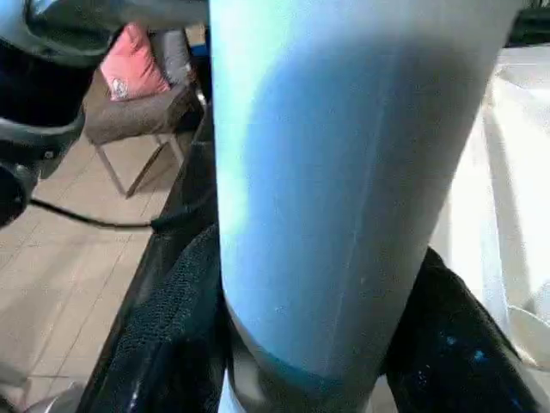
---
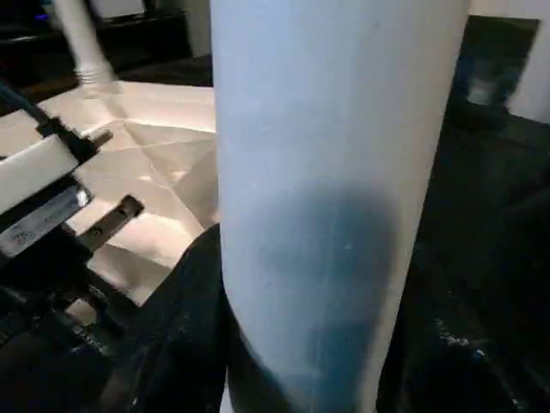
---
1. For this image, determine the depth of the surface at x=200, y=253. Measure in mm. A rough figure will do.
79
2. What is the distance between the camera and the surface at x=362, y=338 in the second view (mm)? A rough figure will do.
65
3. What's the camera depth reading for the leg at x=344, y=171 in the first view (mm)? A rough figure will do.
53
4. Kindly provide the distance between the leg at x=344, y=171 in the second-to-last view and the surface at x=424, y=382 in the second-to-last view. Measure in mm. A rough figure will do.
49
